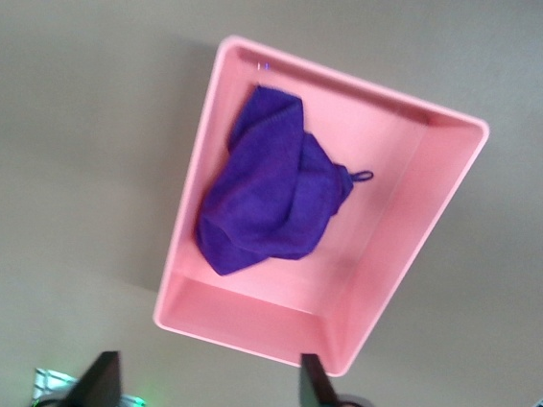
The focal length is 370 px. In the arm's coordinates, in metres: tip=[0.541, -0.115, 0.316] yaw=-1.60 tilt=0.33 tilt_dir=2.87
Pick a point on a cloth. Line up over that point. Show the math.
Cloth: pixel (269, 206)
Going straight down, the gripper lands at: (247, 175)
Offset right in the picture ≈ 0.026 m
Offset up in the picture ≈ -0.034 m
Picture right, in the arm's axes = (cos(yaw), sin(yaw)) = (cos(-1.60), sin(-1.60)) = (-0.029, -1.000)
Picture up, in the arm's axes = (-sin(yaw), cos(yaw)) = (1.000, -0.029)
Move = offset right · picture right + offset up · picture up = 0.026 · (-0.029, -1.000) + (-0.034) · (1.000, -0.029) = (-0.035, -0.025) m
Goal = tip + move = (0.541, -0.115) + (-0.035, -0.025) = (0.506, -0.140) m
Length of the move = √((-0.035)² + (-0.025)²) = 0.043 m
Already lined up (within 0.02 m)? 0.043 ≥ 0.02, so no
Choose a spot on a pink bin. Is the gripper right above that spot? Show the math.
Pink bin: pixel (279, 309)
Going straight down, the gripper lands at: (247, 175)
Offset right in the picture ≈ 0.046 m
Offset up in the picture ≈ -0.200 m
Picture right, in the arm's axes = (cos(yaw), sin(yaw)) = (cos(-1.60), sin(-1.60)) = (-0.029, -1.000)
Picture up, in the arm's axes = (-sin(yaw), cos(yaw)) = (1.000, -0.029)
Move = offset right · picture right + offset up · picture up = 0.046 · (-0.029, -1.000) + (-0.200) · (1.000, -0.029) = (-0.201, -0.040) m
Goal = tip + move = (0.541, -0.115) + (-0.201, -0.040) = (0.340, -0.155) m
Length of the move = √((-0.201)² + (-0.040)²) = 0.205 m
Lined up (within 0.02 m)? 0.205 ≥ 0.02, so no
